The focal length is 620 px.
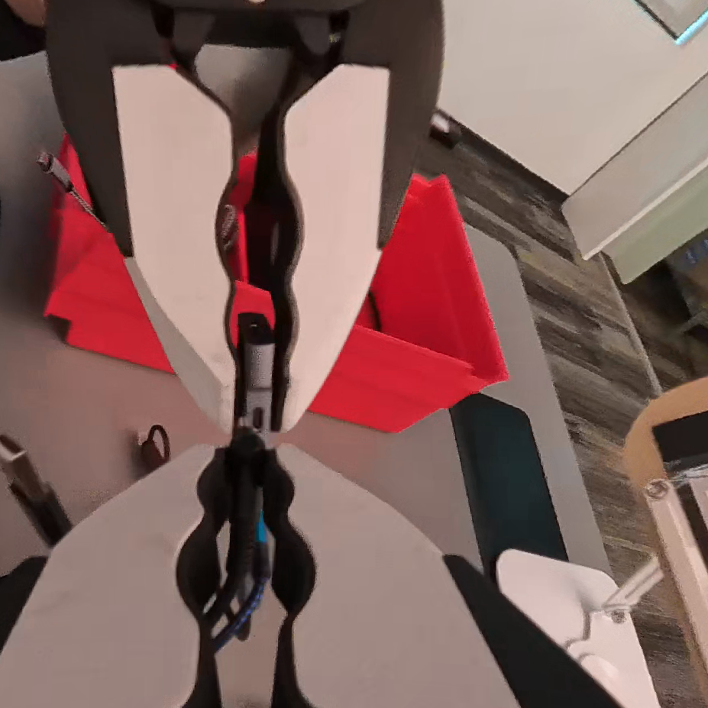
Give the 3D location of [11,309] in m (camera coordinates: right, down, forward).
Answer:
(-0.207, -0.025, 0.356)

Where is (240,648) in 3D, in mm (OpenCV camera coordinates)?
(-63, 166, 314)

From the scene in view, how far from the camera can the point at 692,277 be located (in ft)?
12.10

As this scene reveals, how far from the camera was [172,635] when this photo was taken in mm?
72

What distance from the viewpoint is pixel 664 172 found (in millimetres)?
3332

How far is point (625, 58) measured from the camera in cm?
323.1

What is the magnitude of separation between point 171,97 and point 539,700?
14.5cm

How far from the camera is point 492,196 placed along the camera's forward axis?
3.20 metres

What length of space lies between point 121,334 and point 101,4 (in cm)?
23.7

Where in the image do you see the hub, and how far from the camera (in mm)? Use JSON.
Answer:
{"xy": [256, 366], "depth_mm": 166}

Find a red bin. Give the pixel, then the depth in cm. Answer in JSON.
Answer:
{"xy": [418, 358], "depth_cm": 41.2}

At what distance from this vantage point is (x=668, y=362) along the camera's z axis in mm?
3427

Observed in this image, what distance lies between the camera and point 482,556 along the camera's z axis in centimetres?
49.0

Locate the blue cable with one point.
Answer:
(260, 587)

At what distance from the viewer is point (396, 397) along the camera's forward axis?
1.495 ft
